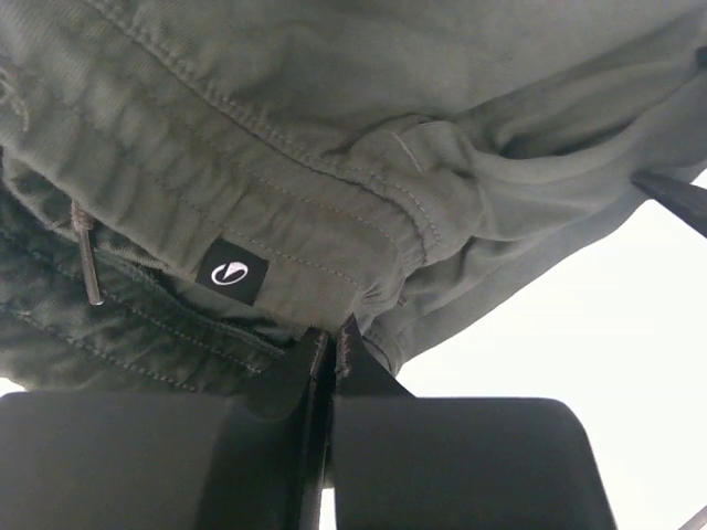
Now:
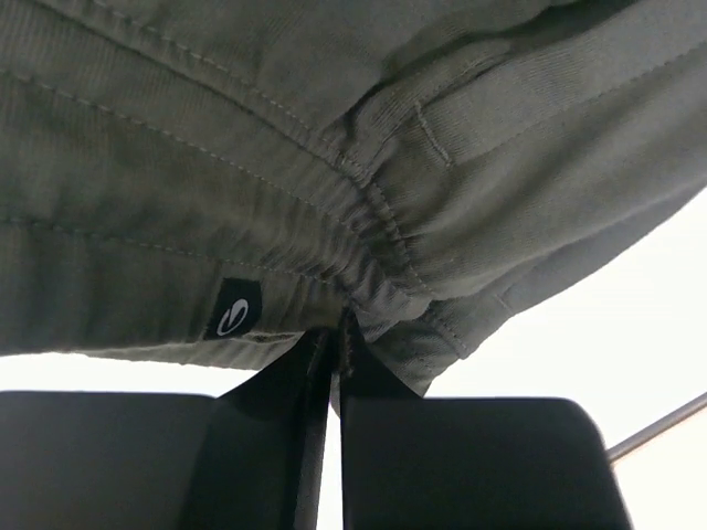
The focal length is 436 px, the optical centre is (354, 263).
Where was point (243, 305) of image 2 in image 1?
moved
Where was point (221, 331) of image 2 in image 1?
moved
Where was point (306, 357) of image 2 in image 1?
on the gripper
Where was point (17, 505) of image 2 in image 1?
on the gripper
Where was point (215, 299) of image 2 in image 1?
moved
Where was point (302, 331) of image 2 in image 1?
on the gripper
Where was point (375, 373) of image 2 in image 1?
on the gripper
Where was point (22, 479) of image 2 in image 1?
on the gripper
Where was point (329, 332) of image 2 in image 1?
on the gripper
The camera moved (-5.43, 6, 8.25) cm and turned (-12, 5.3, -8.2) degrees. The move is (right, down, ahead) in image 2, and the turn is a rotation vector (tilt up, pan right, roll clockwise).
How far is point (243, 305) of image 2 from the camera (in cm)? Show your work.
Same point in image 1: it moved, so can't triangulate
Depth ≈ 11.5 cm
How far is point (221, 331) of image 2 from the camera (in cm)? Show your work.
Same point in image 1: it moved, so can't triangulate
Depth ≈ 11.1 cm
